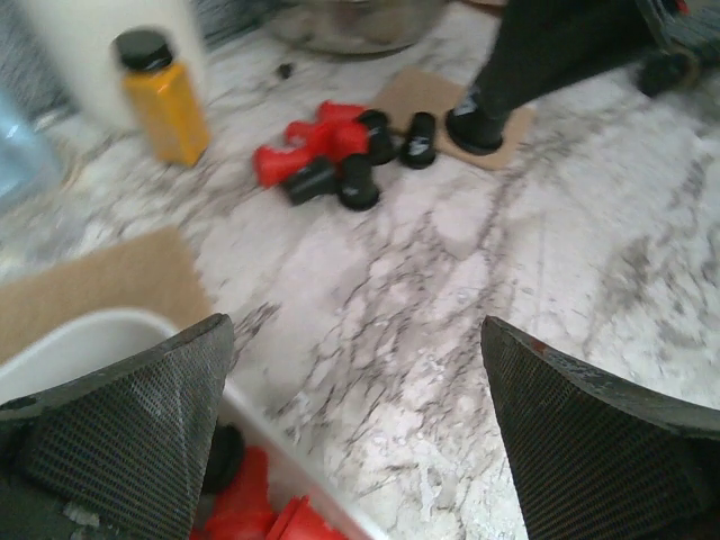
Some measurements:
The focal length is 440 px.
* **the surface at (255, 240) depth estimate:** 35.6 cm
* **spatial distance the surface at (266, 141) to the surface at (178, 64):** 10.2 cm
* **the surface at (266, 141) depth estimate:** 42.3 cm
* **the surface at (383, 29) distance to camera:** 46.9 cm
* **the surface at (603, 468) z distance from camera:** 7.5 cm
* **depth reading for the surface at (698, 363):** 30.1 cm
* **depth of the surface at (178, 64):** 34.5 cm
